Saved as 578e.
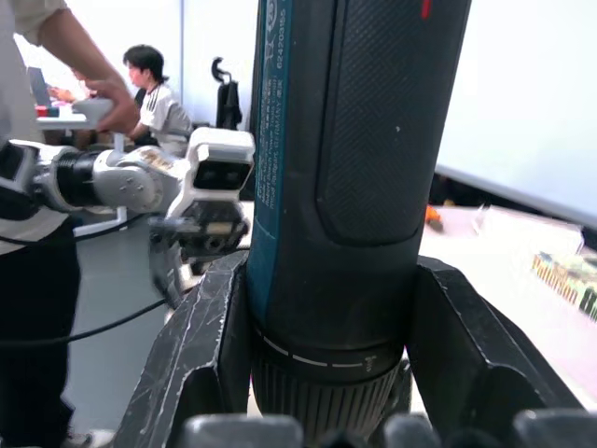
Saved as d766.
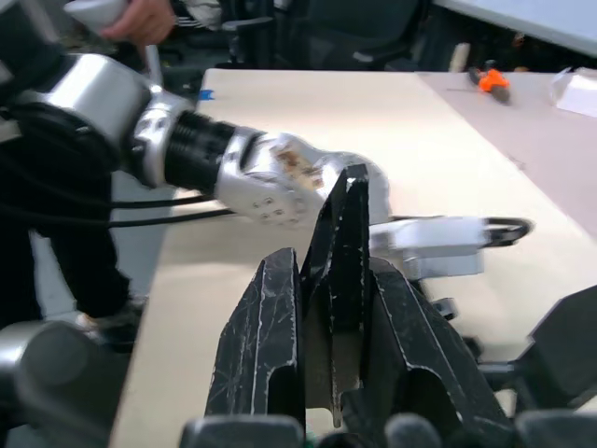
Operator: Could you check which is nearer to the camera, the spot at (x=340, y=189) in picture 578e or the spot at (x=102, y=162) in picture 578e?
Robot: Of the two, the spot at (x=340, y=189) in picture 578e and the spot at (x=102, y=162) in picture 578e, the one nearest the camera is the spot at (x=340, y=189) in picture 578e.
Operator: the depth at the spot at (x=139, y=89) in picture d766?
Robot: The distance from the camera to the spot at (x=139, y=89) in picture d766 is 23.7 centimeters.
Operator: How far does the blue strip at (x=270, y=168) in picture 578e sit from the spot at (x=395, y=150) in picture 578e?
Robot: The actual distance between the spot at (x=395, y=150) in picture 578e and the blue strip at (x=270, y=168) in picture 578e is close to 2.2 centimeters.
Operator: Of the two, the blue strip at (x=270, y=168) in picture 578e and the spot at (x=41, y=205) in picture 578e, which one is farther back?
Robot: Given the blue strip at (x=270, y=168) in picture 578e and the spot at (x=41, y=205) in picture 578e, the farther one from the lens is the spot at (x=41, y=205) in picture 578e.
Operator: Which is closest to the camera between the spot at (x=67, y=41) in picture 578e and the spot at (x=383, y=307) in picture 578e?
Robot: Looking at the spot at (x=67, y=41) in picture 578e and the spot at (x=383, y=307) in picture 578e, the camera sits closer to the spot at (x=383, y=307) in picture 578e.
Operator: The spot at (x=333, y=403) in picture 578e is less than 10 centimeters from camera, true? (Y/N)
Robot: Y
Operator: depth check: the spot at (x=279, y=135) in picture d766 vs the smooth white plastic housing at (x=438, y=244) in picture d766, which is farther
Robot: Of the spot at (x=279, y=135) in picture d766 and the smooth white plastic housing at (x=438, y=244) in picture d766, the camera is farther from the spot at (x=279, y=135) in picture d766.
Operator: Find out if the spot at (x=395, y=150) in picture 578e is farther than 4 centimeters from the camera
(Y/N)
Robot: Y
